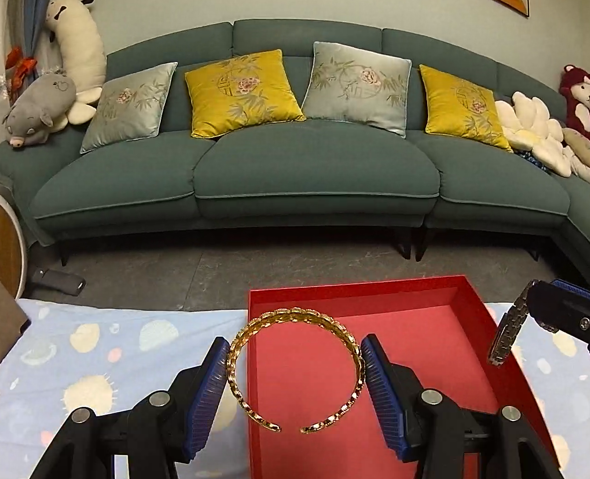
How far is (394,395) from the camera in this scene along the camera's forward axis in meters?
0.07

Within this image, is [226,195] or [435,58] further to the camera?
[435,58]

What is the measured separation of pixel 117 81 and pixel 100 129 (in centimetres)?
26.8

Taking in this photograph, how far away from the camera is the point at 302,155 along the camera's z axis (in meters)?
0.78

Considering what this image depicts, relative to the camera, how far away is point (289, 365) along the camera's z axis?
0.809ft

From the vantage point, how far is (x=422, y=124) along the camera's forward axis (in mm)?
1070

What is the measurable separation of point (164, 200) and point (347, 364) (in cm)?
68.8

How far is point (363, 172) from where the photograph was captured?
29.20 inches

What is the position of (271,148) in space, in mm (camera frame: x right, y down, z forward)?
(-68, -271, 810)

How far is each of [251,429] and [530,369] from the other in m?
0.31

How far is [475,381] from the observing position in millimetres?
219

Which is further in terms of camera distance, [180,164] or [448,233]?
[448,233]

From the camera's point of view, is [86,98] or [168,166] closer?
[168,166]

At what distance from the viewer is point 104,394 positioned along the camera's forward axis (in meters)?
0.20

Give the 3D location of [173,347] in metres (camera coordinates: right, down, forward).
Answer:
(-0.125, 0.108, 0.258)

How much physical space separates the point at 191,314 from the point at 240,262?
691 millimetres

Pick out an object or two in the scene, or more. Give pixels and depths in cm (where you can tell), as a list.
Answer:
- red box (456, 303): 29.1 cm
- gold bangle (296, 368)

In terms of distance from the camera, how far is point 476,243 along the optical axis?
106.6cm
